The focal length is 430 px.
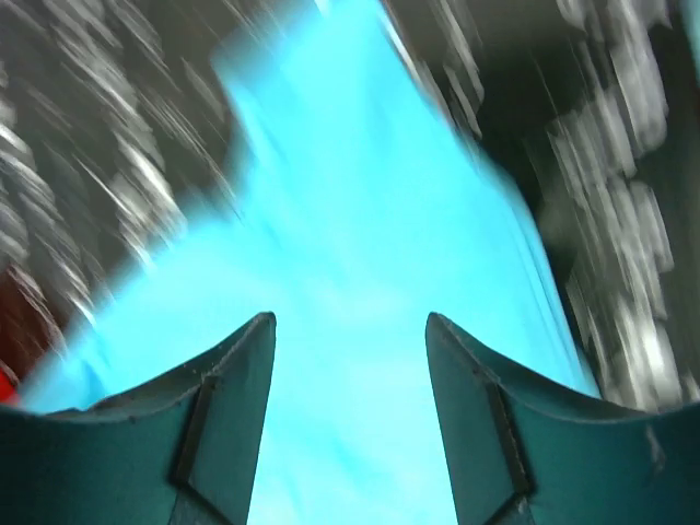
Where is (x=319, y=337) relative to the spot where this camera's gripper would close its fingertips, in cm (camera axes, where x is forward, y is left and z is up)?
(17.1, 2.4, -3.3)

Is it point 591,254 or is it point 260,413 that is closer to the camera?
point 260,413

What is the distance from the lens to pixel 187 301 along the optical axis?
1.162 ft

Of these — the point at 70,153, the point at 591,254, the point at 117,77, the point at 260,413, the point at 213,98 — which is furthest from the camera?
the point at 70,153

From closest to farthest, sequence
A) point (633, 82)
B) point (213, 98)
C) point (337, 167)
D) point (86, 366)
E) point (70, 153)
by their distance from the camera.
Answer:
point (633, 82), point (337, 167), point (213, 98), point (70, 153), point (86, 366)

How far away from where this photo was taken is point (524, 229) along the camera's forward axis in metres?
0.252

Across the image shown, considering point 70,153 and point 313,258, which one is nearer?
point 313,258

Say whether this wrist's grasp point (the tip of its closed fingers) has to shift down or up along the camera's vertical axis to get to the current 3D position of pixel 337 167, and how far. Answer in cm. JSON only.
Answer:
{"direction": "up", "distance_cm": 8.3}

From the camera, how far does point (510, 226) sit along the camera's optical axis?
254 millimetres

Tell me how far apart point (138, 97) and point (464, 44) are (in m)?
0.238

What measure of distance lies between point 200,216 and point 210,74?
0.332ft

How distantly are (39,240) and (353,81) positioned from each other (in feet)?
1.097

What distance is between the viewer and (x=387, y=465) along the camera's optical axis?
330 mm

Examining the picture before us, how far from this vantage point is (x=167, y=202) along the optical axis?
335 mm

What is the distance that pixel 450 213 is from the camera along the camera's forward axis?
261 millimetres

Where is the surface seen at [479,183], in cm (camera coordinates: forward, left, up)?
(25.4, -7.4, 5.0)

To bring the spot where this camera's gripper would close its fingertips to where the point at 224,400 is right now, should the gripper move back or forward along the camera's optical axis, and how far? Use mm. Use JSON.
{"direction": "back", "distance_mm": 57}

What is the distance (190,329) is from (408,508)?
228 millimetres

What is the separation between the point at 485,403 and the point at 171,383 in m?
0.063

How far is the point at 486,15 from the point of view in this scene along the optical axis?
23.1 cm

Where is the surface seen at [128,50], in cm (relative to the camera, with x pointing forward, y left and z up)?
(31.0, 16.6, 15.9)

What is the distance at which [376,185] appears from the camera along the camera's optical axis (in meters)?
0.270

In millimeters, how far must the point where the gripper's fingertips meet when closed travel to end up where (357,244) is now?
144

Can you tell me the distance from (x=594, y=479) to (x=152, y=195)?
1.157ft

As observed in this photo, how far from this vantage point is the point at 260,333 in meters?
0.126

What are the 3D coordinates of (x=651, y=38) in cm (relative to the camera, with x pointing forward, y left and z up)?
(21.1, -14.8, 11.4)

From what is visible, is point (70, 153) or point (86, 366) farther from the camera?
point (86, 366)
